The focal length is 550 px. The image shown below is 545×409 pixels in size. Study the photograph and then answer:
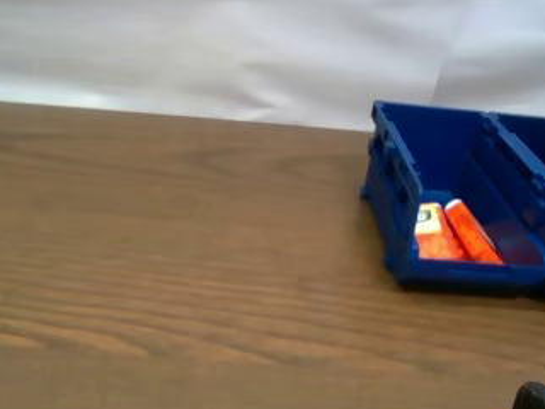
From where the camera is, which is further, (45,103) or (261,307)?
(45,103)

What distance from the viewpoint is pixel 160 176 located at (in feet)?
1.62

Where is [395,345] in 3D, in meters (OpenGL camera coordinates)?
(0.076, -0.088, -0.351)

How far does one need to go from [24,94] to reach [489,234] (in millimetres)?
491

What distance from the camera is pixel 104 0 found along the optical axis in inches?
21.51

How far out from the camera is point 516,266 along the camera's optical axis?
1.231 ft

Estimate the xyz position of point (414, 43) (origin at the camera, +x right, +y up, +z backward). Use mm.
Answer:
(144, 165, -578)

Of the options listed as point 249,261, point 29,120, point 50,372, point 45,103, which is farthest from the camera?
point 45,103

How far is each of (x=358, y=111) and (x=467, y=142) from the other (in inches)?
5.86

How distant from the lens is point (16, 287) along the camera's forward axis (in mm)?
350

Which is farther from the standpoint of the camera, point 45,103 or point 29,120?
point 45,103

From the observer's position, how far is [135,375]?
30.2 cm

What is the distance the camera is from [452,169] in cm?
51.4

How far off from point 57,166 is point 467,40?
42.5 cm

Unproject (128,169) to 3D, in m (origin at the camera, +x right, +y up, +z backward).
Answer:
(-0.132, 0.032, -0.497)

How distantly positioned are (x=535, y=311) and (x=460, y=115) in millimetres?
179

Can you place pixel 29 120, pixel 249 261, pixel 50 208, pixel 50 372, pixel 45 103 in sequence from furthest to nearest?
pixel 45 103 → pixel 29 120 → pixel 50 208 → pixel 249 261 → pixel 50 372

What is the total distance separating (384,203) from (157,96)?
0.969 feet

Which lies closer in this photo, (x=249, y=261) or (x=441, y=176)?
(x=249, y=261)

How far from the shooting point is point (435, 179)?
1.707ft

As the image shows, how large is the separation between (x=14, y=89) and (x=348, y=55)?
364 mm

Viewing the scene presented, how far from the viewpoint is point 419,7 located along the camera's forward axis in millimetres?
559

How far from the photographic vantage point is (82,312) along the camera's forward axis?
1.111 ft
